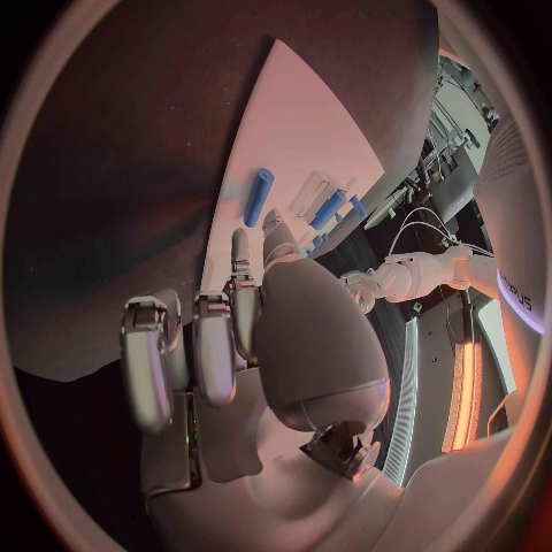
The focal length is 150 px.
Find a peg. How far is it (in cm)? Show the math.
Pixel: (258, 196)
Edges: (246, 226), (267, 170)
Span in pixels = sqrt((267 - 246)^2 + (226 - 170)^2) = 60 px
Real span: about 4.9 cm
Depth = focal length * real span / span in pixels = 150 * 4.9 / 60 = 12.2 cm
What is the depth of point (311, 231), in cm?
31.9
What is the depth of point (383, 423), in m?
1.113
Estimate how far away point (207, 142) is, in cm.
7.9
